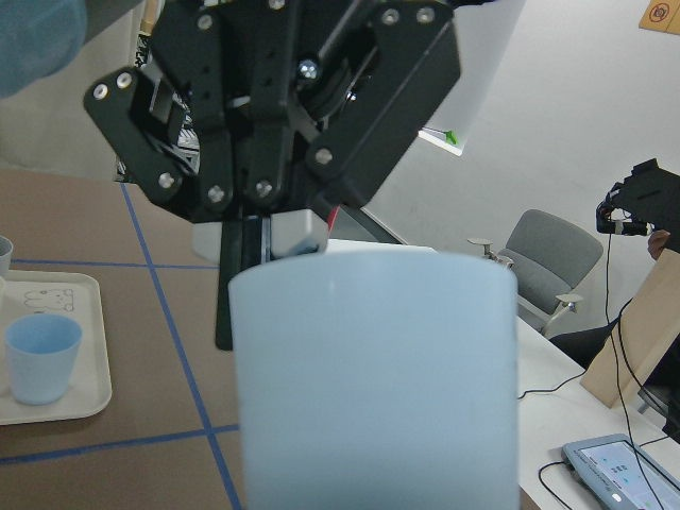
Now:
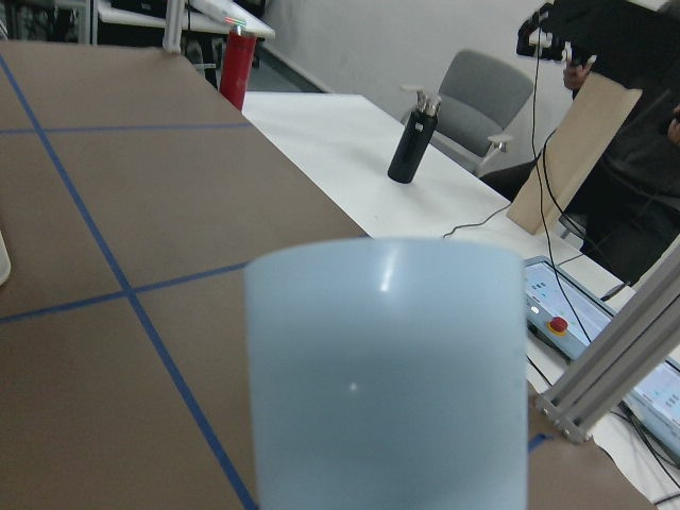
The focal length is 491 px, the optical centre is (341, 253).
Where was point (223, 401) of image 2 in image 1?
out of view
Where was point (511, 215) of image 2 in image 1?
[585, 383]
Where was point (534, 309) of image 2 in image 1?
[616, 497]
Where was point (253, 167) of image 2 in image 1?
hidden
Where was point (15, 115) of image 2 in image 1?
[133, 251]
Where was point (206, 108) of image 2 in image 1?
hidden
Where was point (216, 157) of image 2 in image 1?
hidden
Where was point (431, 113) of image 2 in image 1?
hidden
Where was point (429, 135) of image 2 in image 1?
hidden
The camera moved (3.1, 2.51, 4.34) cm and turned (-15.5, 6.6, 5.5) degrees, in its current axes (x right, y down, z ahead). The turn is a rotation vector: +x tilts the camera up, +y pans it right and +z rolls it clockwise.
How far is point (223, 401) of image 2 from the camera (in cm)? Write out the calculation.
Same point in image 1: out of view, so can't triangulate
Depth ≈ 50.6 cm
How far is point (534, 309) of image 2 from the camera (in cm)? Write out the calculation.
Same point in image 1: (616, 497)
Lens distortion: small
Without the rotation = (616, 497) rotated by (15.5, -6.6, -5.5) degrees = (541, 319)
Disparity in y = 319 - 309 = 10 px
Pixels from centre = 319 - 253 = 66 px
Depth = (focal length × move down - pixels from centre × move ahead) / disparity = (491 × 2.51 - 66 × 4.34) / 10 = (1232.41 - 286.44) / 10 = 945.97 / 10 = 94.6 cm
